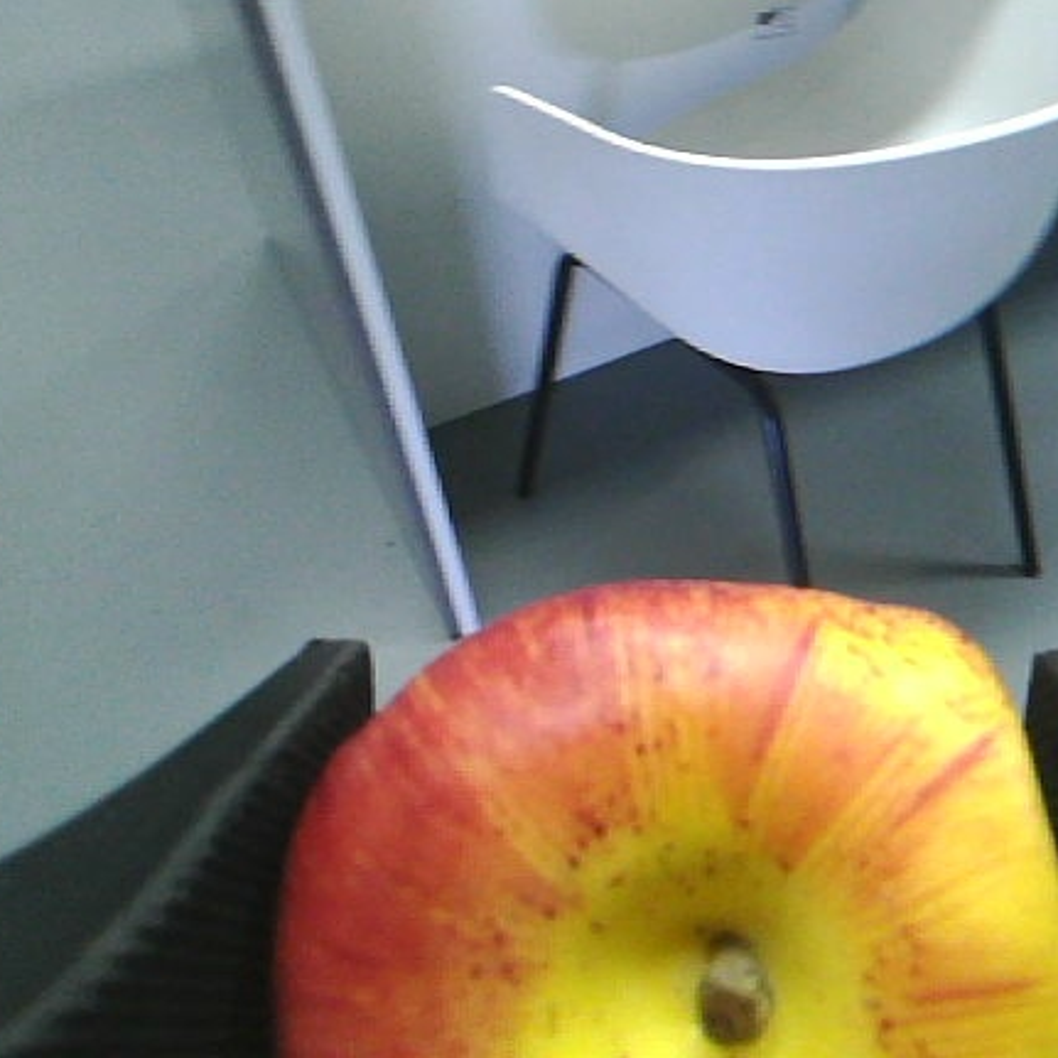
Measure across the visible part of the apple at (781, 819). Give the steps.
Real span ≈ 6.0 cm
Edge pixels: (305, 819), (1046, 819)
Span in the image = 1046 - 305 = 741 px
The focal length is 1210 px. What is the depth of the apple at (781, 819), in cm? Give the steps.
Distance from the camera = focal length * real span / span in the image = 1210 * 6.0 / 741 = 9.8 cm
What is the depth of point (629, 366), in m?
1.688
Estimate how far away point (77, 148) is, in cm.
196.5
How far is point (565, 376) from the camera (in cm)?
167.0
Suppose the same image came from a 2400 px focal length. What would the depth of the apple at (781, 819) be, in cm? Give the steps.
Distance from the camera = focal length * real span / span in the image = 2400 * 6.0 / 741 = 19.4 cm
